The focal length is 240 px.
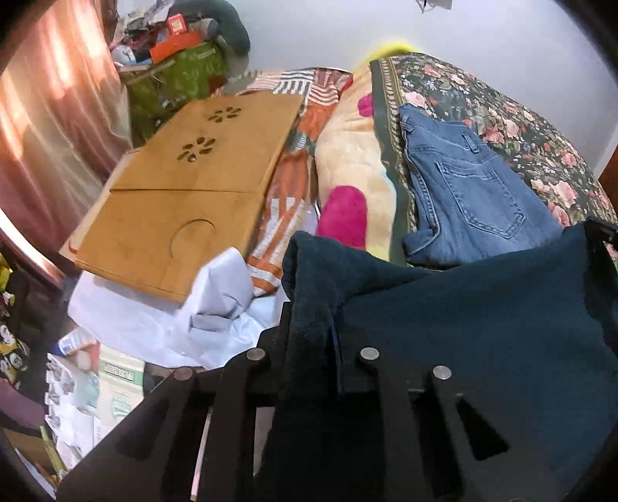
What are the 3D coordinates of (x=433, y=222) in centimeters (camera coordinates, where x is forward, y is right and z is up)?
(23.1, 13.2, 3.0)

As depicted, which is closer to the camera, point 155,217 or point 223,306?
point 223,306

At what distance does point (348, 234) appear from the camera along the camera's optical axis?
0.700 feet

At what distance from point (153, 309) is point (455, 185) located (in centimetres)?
46.9

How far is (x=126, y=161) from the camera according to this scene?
0.598m

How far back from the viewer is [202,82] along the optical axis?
85.7 centimetres

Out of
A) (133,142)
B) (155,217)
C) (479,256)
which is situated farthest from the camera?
(133,142)

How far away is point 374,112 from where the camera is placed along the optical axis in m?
0.372

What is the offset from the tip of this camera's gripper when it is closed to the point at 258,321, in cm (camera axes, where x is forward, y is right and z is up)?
(11.9, -5.6, -4.3)

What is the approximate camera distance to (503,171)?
27.0 cm

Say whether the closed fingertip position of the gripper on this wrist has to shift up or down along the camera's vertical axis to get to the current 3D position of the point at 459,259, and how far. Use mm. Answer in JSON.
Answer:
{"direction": "up", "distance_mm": 25}

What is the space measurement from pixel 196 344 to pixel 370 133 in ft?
1.242

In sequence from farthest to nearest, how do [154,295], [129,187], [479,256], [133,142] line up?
[133,142], [129,187], [154,295], [479,256]

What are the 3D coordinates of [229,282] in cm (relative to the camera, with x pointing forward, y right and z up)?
(22.6, -8.0, -3.2)

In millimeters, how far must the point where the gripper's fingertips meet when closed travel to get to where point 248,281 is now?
135

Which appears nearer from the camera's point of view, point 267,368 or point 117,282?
point 267,368

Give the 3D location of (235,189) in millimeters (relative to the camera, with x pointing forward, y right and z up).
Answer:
(308, -103, 84)

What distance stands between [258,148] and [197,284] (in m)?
0.252

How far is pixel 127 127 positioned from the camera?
82.1cm

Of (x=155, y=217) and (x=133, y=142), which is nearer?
(x=155, y=217)

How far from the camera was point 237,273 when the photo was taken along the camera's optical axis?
23.3 centimetres

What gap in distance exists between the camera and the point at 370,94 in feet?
1.343

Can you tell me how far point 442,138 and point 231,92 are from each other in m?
0.607

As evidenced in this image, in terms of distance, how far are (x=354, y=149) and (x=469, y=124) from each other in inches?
12.13

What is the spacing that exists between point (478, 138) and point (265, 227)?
0.408 m

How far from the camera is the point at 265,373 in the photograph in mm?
68

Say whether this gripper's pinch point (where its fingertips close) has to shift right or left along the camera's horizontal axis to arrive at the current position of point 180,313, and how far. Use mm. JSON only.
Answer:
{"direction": "left", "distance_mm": 117}
